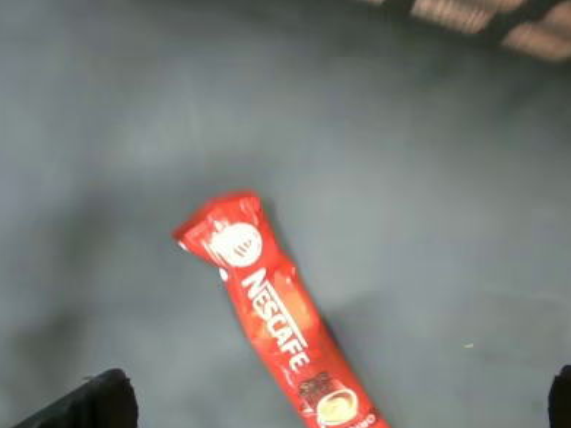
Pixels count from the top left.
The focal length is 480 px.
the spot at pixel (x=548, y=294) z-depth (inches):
8.1
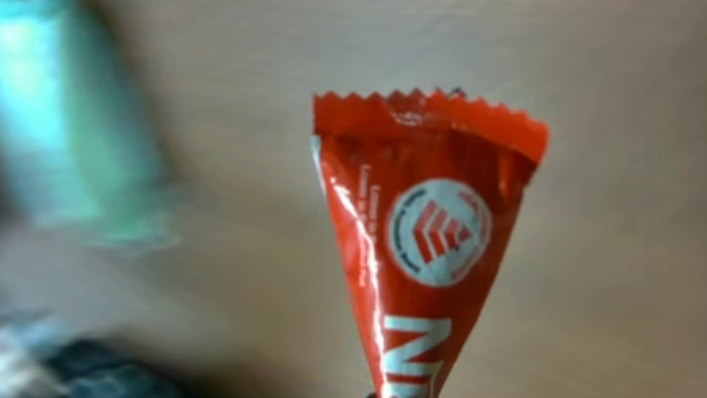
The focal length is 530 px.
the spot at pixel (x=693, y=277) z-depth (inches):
5.5
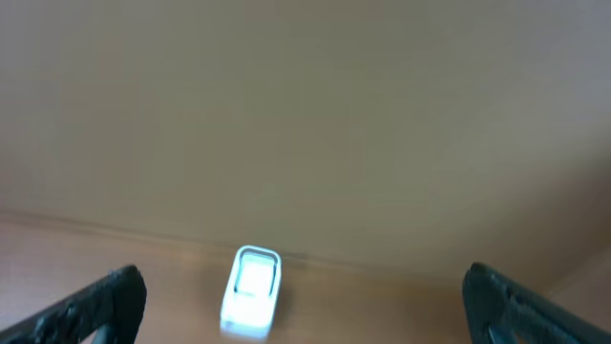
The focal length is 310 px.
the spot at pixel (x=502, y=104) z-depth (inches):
19.3
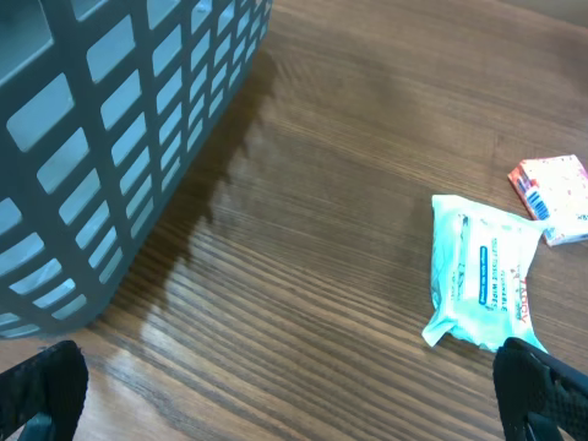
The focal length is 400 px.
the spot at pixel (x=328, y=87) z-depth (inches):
15.9
